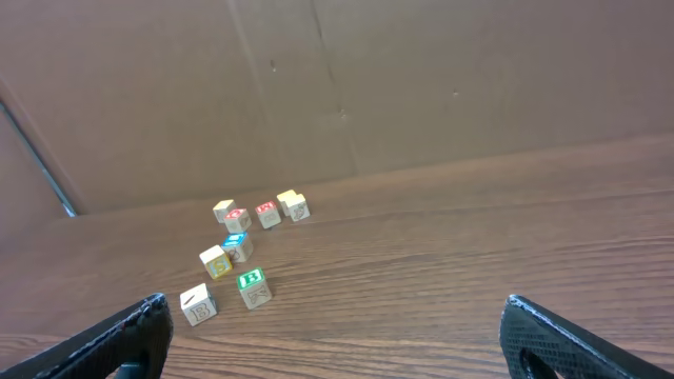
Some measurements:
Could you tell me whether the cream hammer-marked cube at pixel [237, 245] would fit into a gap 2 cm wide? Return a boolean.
false

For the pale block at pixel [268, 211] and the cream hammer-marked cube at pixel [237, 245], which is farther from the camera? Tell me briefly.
The pale block lies farther out.

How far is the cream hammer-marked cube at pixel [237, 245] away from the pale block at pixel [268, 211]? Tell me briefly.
I get 9 cm.

